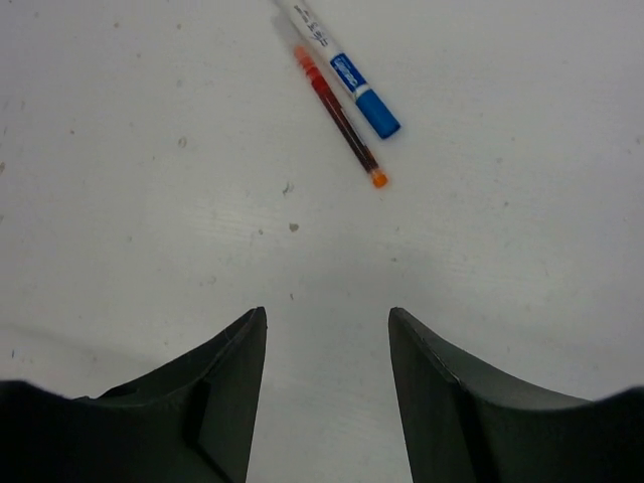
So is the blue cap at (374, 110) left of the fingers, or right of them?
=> right
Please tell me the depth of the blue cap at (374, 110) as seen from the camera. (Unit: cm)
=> 25.5 cm
